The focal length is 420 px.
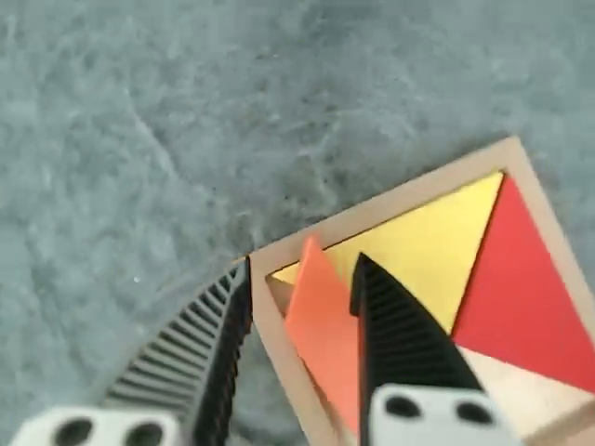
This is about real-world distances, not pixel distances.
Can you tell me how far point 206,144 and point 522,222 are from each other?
11.8 cm

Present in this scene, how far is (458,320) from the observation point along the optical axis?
0.151 meters

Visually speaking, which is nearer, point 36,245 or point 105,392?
point 105,392

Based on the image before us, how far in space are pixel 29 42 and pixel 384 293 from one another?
14.6cm

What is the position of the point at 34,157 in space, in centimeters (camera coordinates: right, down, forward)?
(-8.8, -2.1, 14.7)

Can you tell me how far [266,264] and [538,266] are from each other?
98 mm

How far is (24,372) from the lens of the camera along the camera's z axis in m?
0.145

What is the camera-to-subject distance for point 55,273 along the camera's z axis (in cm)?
14.7

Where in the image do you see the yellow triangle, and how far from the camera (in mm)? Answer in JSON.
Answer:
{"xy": [423, 245], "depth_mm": 151}

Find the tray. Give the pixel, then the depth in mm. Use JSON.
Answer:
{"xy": [390, 199], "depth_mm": 152}

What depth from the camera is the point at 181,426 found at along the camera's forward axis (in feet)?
0.233

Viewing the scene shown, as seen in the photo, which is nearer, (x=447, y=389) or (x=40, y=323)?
(x=447, y=389)

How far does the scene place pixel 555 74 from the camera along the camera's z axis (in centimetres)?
16.2

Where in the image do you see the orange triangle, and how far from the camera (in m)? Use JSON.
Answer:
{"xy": [321, 321], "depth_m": 0.144}

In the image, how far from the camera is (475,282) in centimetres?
15.2

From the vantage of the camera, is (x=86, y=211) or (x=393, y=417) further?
(x=86, y=211)

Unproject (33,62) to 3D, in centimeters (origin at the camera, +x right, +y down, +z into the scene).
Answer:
(-8.9, -5.4, 14.8)

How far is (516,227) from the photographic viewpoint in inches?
6.06

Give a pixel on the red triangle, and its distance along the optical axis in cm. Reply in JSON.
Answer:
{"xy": [521, 280], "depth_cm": 15.3}

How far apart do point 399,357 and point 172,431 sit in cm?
4.6

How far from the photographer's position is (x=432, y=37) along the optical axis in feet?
0.525
